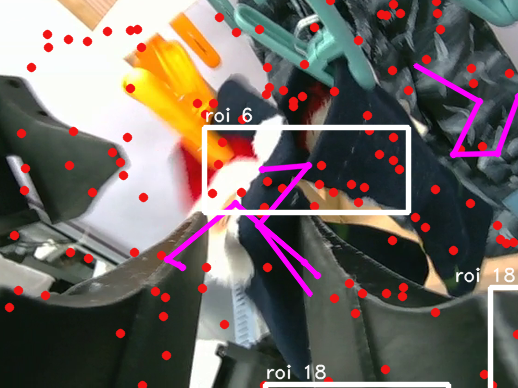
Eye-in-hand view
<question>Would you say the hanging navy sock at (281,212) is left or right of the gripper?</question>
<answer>right</answer>
